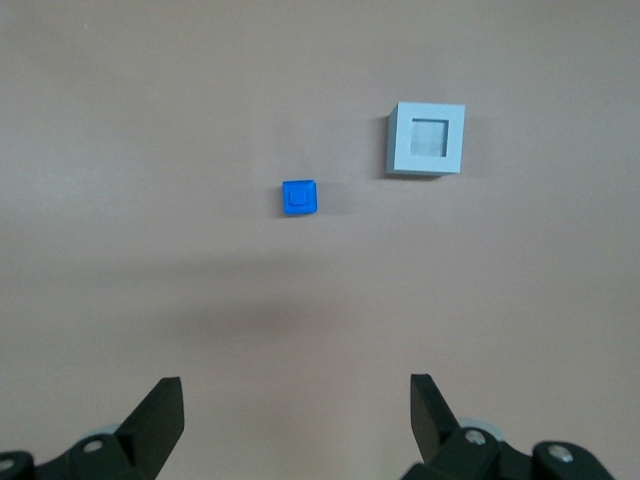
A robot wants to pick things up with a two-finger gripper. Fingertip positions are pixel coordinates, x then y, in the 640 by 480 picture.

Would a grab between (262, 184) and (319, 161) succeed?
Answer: No

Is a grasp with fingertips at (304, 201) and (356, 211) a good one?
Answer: No

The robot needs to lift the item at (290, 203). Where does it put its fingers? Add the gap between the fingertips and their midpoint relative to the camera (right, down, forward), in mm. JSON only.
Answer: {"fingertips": [[277, 199], [324, 195]], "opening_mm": 67, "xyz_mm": [-34, -62, 555]}

